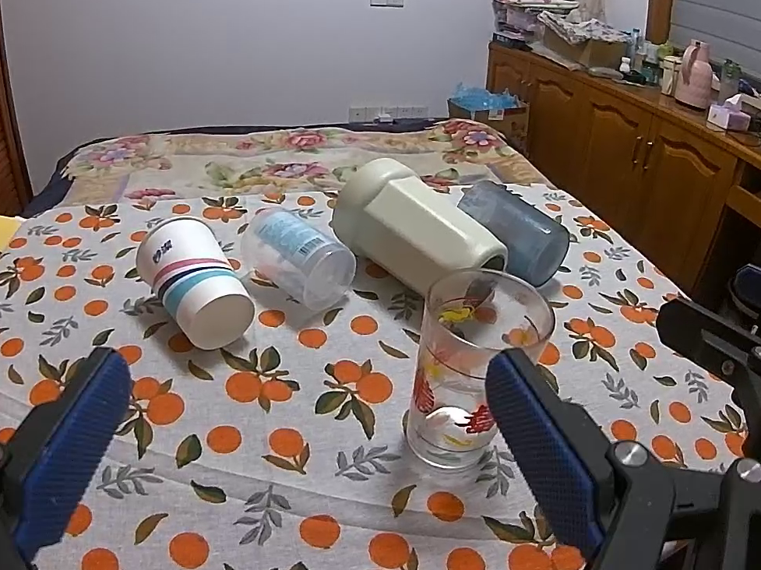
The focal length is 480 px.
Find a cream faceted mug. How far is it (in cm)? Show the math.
Position in the image: (414, 225)
Edges: (390, 272), (445, 195)
Apparent size = √((445 - 390)² + (272 - 195)²) = 95 px
Real size ≈ 7.7 cm
Depth = focal length · real size / apparent size = 480 · 7.7 / 95 = 38.9 cm
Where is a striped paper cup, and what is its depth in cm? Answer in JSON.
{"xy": [197, 284], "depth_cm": 31.3}
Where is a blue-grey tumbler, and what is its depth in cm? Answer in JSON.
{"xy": [517, 229], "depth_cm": 39.1}
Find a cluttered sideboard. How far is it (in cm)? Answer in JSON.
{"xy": [665, 124], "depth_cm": 124.7}
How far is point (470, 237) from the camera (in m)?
0.340
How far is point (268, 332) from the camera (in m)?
0.348
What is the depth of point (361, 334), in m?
0.349
